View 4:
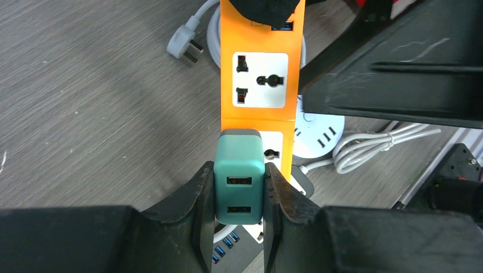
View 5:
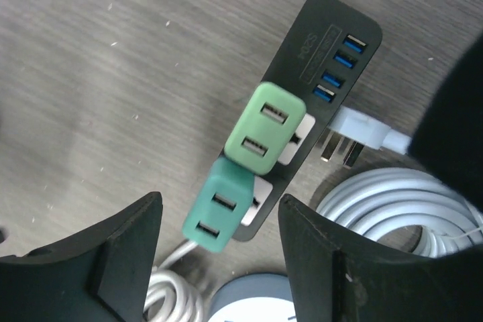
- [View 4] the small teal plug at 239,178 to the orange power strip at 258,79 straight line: 6 centimeters
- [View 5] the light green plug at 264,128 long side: 4 centimeters
